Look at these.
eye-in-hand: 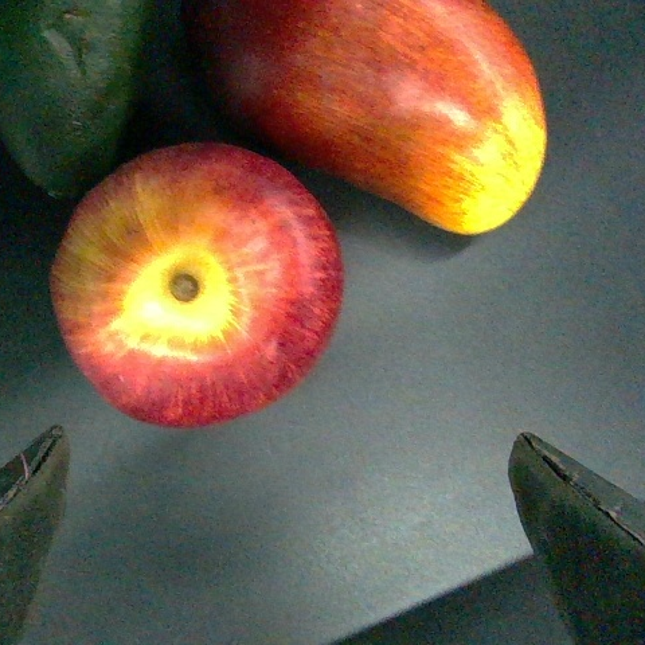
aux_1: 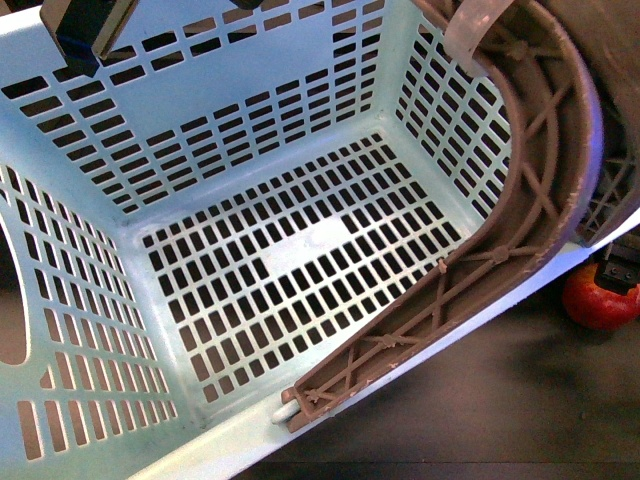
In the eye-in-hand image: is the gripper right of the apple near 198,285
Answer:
yes
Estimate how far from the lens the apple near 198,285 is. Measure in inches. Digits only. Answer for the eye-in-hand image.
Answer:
5.1
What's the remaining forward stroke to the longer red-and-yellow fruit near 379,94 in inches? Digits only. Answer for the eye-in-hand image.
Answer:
3.1
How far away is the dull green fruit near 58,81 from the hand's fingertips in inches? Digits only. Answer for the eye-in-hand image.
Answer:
4.7
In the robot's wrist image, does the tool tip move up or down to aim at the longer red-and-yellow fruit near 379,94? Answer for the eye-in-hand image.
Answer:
up
